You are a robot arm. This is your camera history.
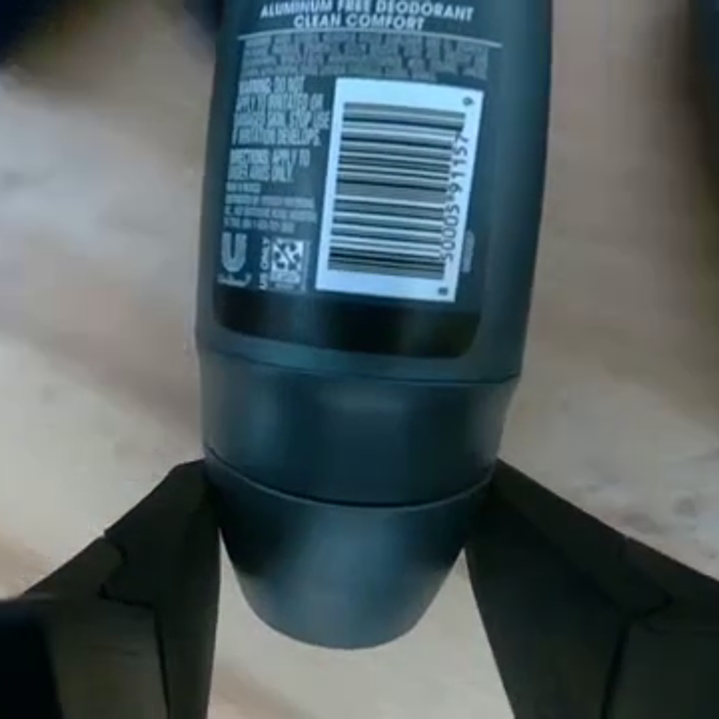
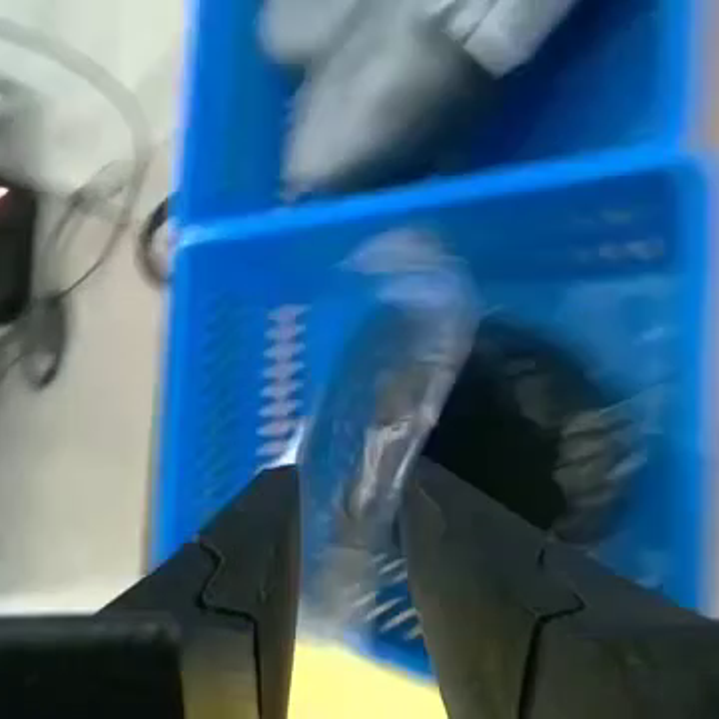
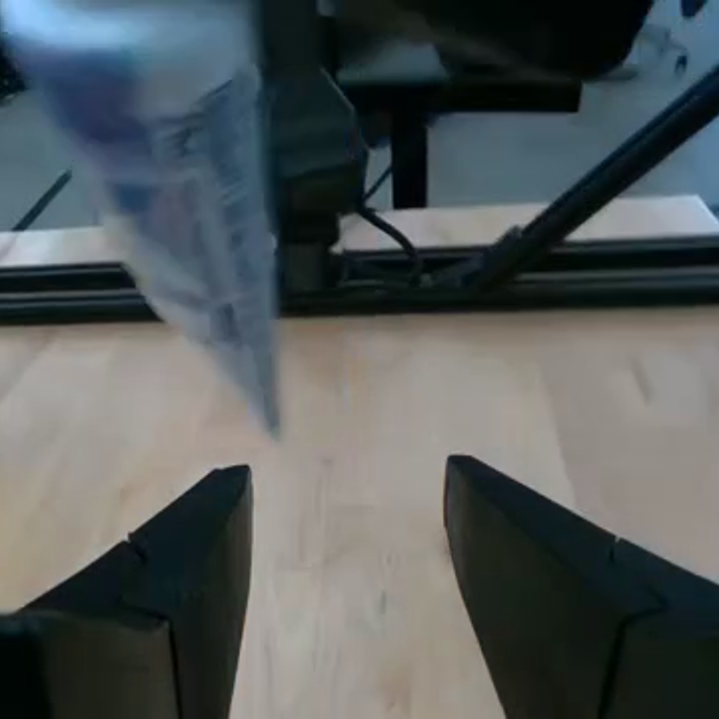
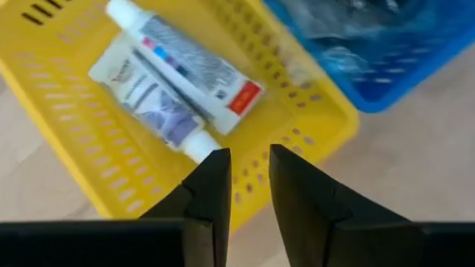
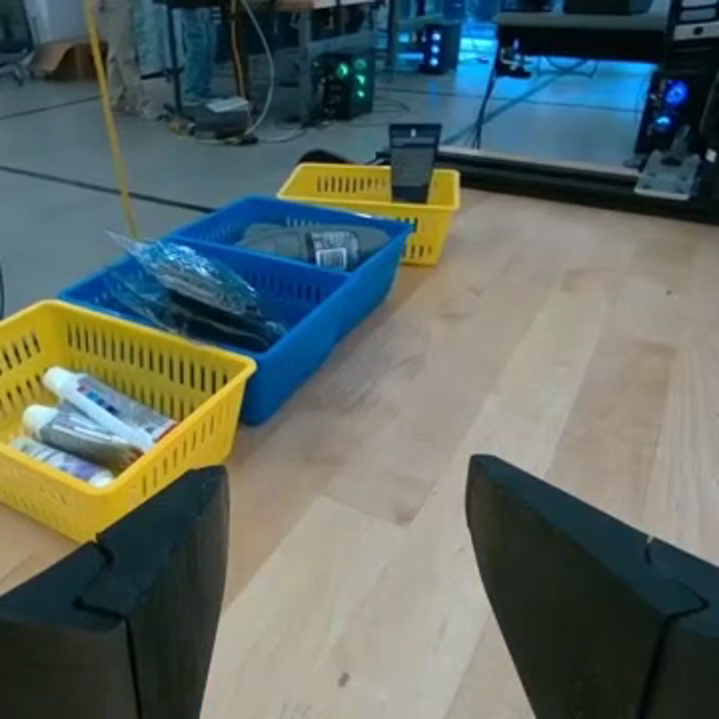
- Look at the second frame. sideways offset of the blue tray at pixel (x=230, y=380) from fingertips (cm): left: 2.9
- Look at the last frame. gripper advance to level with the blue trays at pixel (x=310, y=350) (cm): 27.8
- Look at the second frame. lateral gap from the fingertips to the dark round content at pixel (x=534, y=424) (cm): right: 5.5
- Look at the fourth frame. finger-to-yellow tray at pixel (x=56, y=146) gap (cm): 8.9
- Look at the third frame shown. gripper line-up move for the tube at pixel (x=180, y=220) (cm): left: 2.1, then up: 4.7
